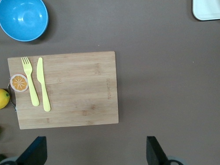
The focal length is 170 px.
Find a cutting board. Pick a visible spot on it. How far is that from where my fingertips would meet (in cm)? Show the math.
Where the fingertips would meet: pixel (96, 140), depth: about 16.4 cm
Cutting board: pixel (67, 89), depth: about 53.8 cm
Forward = object depth - fingertip depth = 53.8 - 16.4 = 37.4 cm
Right of the fingertips: about -11.8 cm
Down from the fingertips: about -1.9 cm
Total distance = sqrt(forward^2 + right^2 + down^2) = sqrt(37.4^2 + (-11.8)^2 + (-1.9)^2) = 39.3 cm
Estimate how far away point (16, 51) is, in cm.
52.6
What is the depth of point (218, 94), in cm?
56.6
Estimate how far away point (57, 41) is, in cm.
52.3
